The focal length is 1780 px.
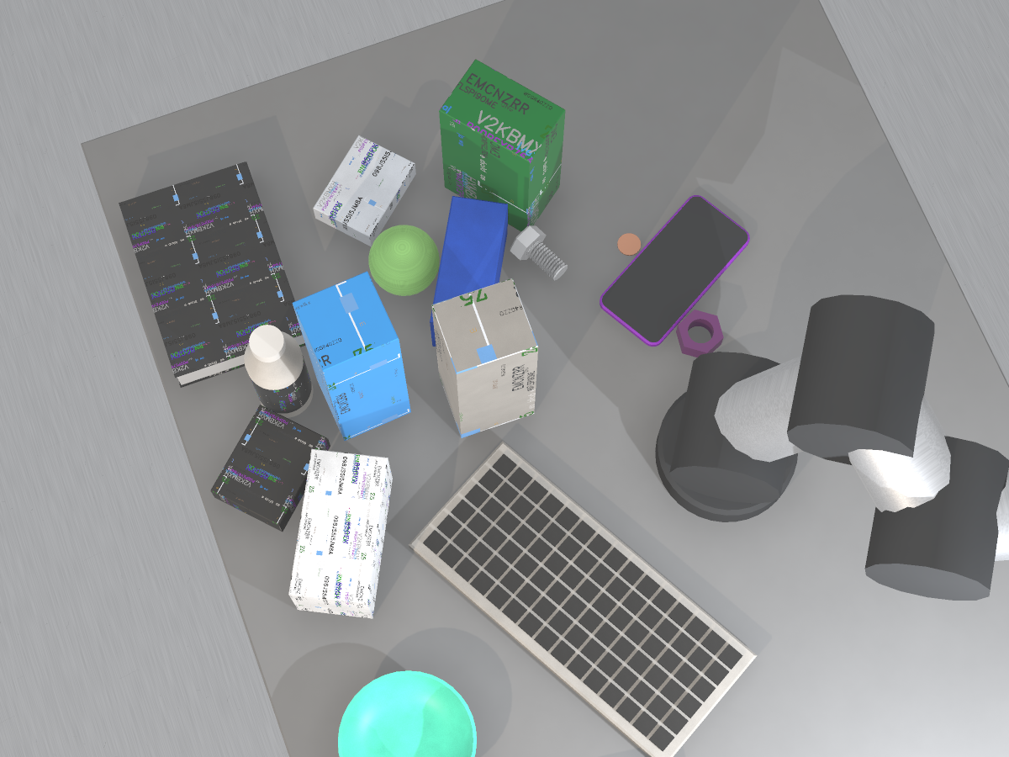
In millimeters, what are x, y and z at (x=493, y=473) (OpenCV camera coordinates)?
(-10, 87, 1630)

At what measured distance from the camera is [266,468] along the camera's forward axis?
5.318 feet

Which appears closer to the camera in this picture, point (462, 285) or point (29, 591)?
point (462, 285)

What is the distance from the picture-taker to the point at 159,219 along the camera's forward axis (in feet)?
5.549

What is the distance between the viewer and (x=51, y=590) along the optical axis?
2340 mm

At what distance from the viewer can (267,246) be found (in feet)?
5.523

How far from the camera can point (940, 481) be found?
4.483ft

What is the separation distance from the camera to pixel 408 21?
2.597m

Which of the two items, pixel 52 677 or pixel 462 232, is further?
pixel 52 677

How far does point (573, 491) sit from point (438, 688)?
22.1 centimetres

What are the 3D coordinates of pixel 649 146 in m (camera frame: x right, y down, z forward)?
(0.142, -0.228, 1.750)

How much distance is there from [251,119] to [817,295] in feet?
1.900

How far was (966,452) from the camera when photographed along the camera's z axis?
1376mm

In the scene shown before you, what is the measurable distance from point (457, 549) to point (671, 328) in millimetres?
294

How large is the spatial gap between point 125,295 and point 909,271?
46.67 inches

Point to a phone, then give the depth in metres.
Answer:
(674, 270), 1.701 metres

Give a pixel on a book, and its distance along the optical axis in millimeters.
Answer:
[209,270], 1676 millimeters

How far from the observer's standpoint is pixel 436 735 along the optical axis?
5.153 ft
